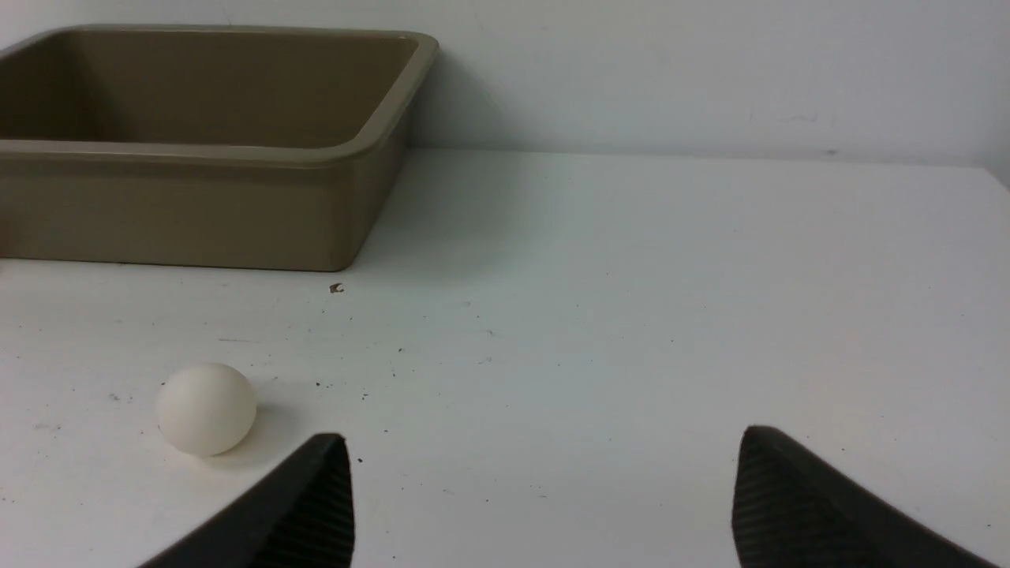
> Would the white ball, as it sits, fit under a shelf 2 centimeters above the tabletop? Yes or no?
no
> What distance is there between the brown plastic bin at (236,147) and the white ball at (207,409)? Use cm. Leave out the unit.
14.6
